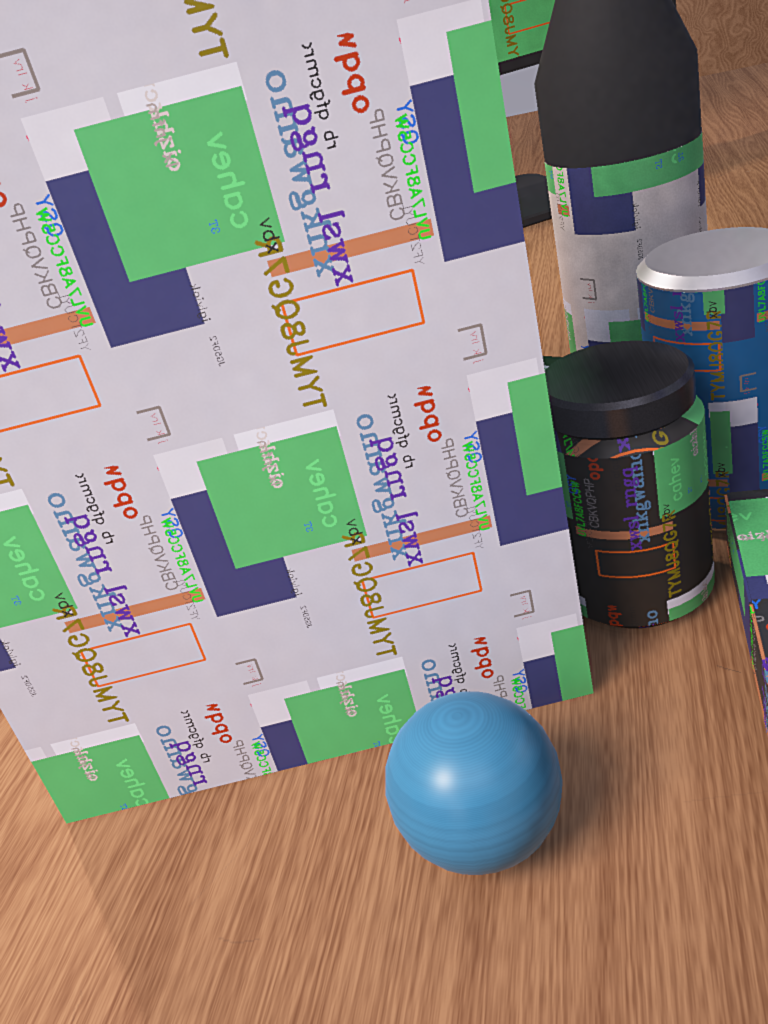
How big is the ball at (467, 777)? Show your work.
Actual span ~ 5.4 cm
Edges: (409, 719), (537, 847)
Span in the image = sqrt((537 - 409)**2 + (847 - 719)**2) = 181 px
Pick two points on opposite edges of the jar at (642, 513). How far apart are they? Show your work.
Actual span ~ 11.4 cm
Edges: (617, 342), (659, 624)
Span in the image = sqrt((659 - 617)**2 + (624 - 342)**2) = 285 px
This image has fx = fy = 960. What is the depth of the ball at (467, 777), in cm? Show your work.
Depth = focal length * actual span / span in the image = 960 * 5.4 / 181 = 28.6 cm
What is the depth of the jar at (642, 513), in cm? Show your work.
Depth = focal length * actual span / span in the image = 960 * 11.4 / 285 = 38.4 cm
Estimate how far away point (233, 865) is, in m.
0.335
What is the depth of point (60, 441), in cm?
29.4
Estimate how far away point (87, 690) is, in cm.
34.1
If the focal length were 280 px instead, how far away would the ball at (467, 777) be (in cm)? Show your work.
Depth = focal length * actual span / span in the image = 280 * 5.4 / 181 = 8.4 cm
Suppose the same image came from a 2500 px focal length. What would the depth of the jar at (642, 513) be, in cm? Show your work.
Depth = focal length * actual span / span in the image = 2500 * 11.4 / 285 = 100.0 cm
